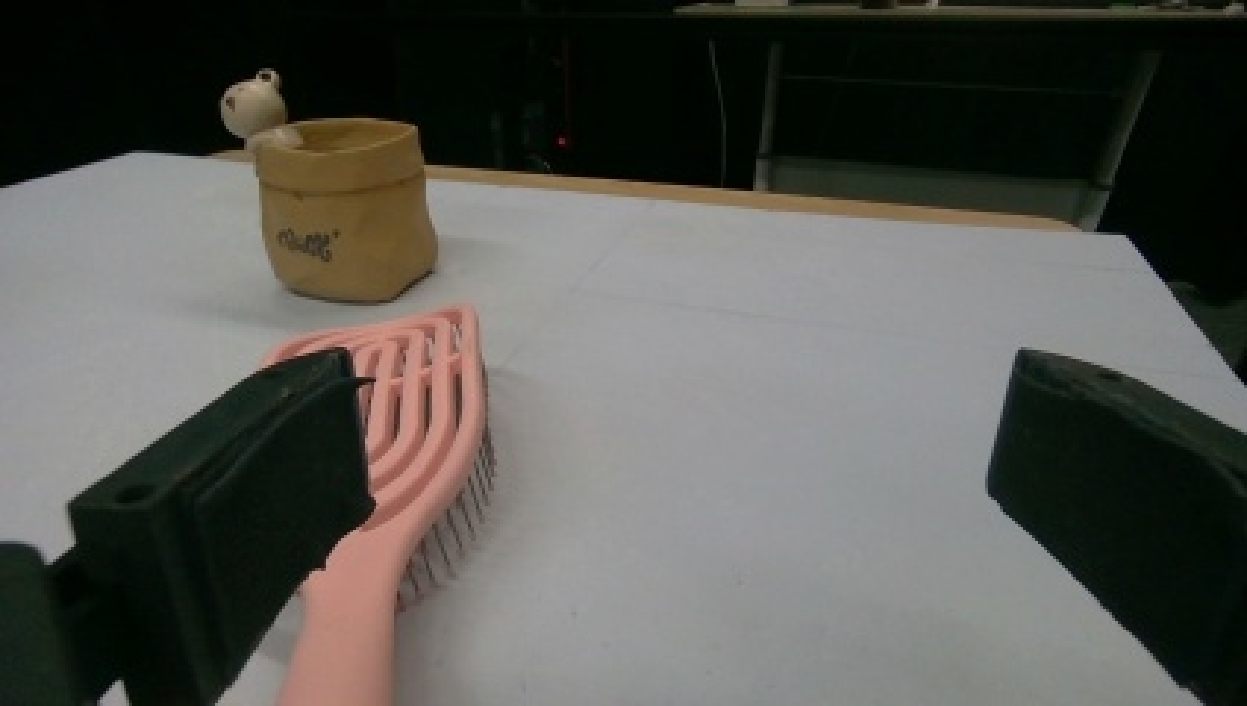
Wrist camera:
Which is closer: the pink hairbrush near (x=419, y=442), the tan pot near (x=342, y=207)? pink hairbrush
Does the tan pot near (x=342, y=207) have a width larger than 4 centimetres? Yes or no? Yes.
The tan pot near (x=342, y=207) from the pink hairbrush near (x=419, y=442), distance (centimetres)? 16.3
